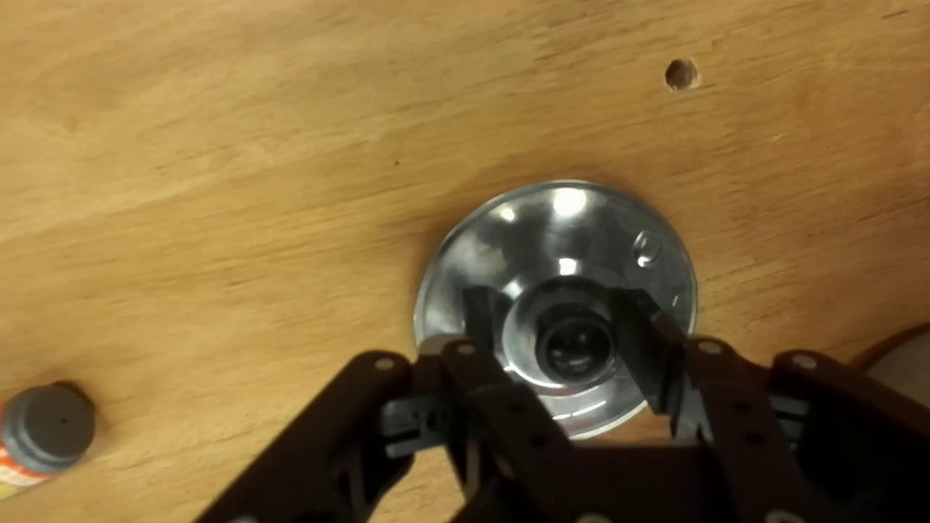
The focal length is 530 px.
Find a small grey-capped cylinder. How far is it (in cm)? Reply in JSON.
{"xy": [54, 428], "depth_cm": 16.5}
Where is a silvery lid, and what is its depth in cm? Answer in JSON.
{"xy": [551, 226], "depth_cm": 16.5}
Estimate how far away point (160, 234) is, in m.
0.167
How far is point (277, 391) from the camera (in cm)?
18.8
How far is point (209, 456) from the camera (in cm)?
19.4
